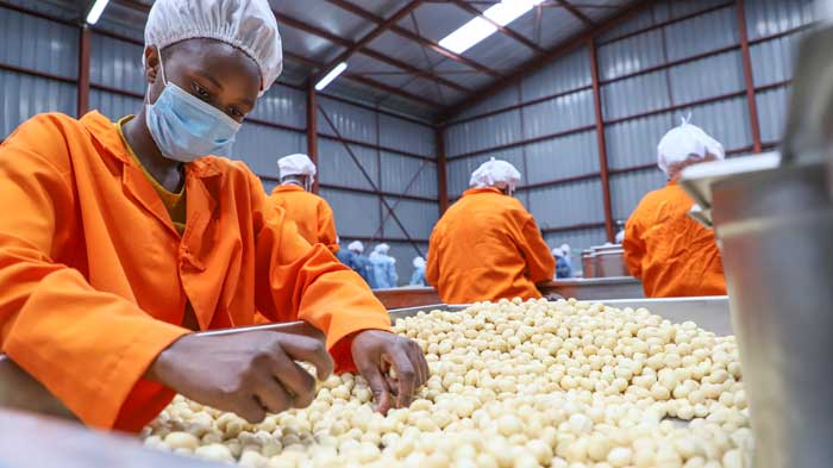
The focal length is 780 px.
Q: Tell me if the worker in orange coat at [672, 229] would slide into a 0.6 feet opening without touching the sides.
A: Nope.
